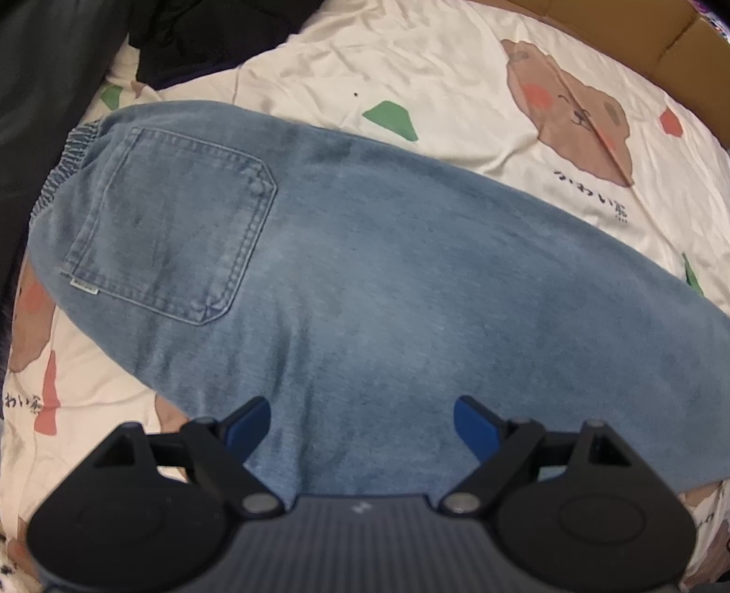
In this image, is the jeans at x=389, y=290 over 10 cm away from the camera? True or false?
True.
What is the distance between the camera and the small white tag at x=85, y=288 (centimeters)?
I'd say 19.4 cm.
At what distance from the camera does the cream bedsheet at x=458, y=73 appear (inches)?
It's 11.5 in away.
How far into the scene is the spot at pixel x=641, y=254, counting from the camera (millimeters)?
Depth: 268 mm.
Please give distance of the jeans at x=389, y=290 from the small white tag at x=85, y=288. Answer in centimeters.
My estimate is 23.3 cm.
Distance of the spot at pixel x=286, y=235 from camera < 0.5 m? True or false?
True.
